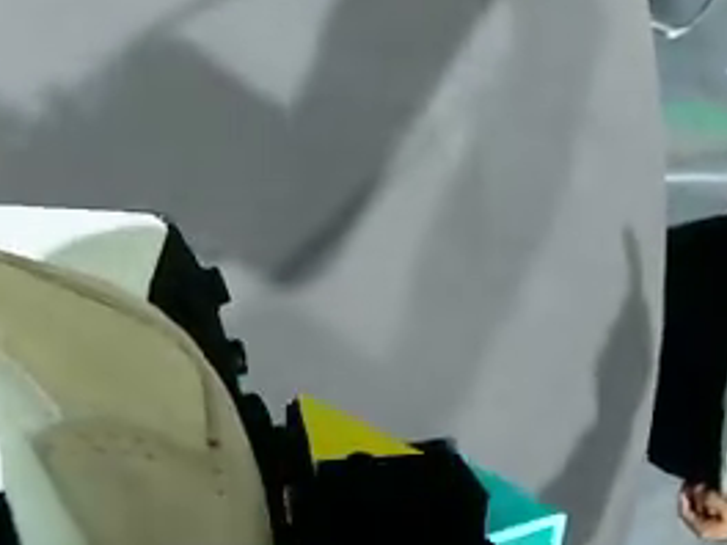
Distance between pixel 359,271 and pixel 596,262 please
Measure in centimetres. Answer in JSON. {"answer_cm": 24.9}
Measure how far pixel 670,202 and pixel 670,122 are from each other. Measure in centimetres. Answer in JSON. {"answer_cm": 26.7}
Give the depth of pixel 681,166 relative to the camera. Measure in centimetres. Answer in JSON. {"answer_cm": 174.3}
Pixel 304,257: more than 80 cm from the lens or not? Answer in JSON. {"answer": false}
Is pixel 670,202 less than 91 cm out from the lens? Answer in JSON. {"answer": false}
